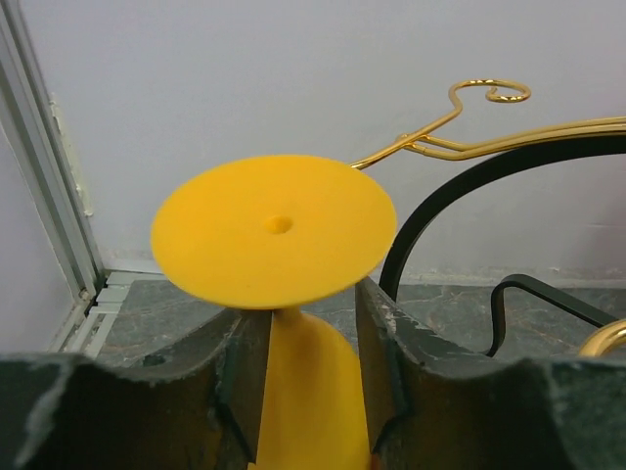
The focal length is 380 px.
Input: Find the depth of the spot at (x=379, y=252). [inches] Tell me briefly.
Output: Approximately 4.1 inches.
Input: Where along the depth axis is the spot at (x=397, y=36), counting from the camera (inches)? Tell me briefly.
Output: Estimated at 13.0 inches.
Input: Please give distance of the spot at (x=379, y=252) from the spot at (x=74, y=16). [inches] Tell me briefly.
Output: 14.4 inches
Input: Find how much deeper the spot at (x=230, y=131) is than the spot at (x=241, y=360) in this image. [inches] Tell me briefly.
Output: 11.6 inches more distance.
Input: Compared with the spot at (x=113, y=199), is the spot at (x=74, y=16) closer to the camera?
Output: Yes.
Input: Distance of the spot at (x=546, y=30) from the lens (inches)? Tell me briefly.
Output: I'd estimate 12.8 inches.
